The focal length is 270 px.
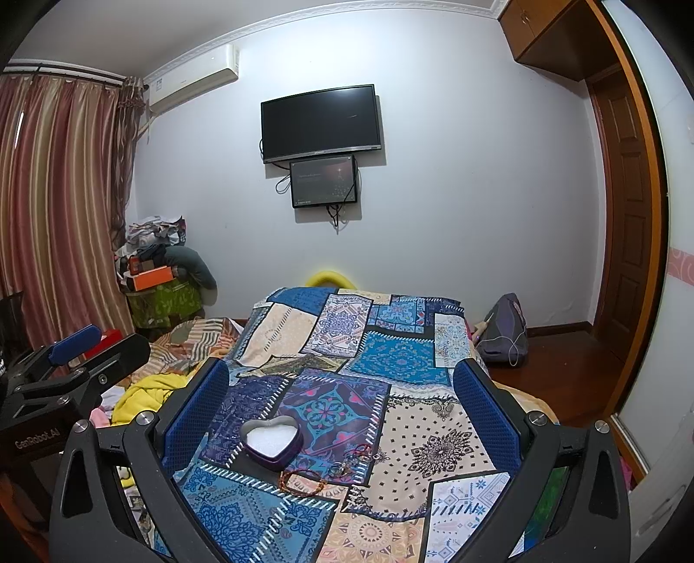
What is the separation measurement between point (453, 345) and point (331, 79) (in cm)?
167.7

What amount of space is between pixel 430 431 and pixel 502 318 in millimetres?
1332

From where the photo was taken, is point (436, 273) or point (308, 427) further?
point (436, 273)

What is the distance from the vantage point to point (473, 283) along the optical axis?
1.584 meters

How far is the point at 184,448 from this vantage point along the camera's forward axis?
0.230ft

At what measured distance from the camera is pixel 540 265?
4.770 feet

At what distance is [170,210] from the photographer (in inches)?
70.24

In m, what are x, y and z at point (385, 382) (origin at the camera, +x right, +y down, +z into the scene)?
(0.102, 0.207, 0.546)

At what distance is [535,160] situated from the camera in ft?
4.142

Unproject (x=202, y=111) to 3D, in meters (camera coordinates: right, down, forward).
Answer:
(-1.036, -1.347, 1.531)

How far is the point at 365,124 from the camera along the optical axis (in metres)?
1.358

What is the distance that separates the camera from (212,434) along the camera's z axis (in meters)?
0.410

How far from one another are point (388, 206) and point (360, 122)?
544 millimetres

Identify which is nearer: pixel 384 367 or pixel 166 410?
pixel 166 410

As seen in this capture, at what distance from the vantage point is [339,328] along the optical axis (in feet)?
2.878

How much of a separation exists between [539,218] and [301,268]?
1.658m

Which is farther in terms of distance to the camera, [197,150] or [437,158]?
[197,150]
